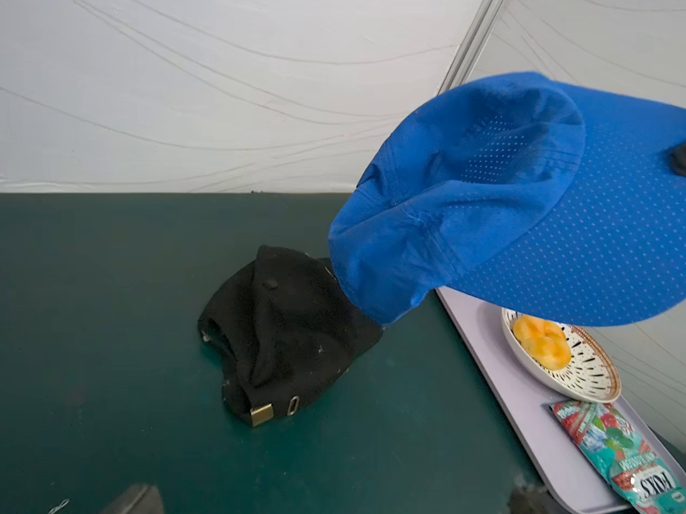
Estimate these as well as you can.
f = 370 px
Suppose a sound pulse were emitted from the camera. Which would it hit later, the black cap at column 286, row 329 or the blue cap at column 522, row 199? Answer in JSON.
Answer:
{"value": "the black cap"}
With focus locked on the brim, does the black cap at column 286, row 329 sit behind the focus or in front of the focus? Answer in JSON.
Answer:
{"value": "behind the focus"}
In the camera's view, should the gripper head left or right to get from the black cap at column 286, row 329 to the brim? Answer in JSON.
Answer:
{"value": "right"}
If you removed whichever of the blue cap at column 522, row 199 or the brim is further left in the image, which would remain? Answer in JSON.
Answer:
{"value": "the brim"}
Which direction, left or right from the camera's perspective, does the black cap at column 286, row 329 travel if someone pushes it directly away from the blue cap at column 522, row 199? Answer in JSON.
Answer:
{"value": "left"}
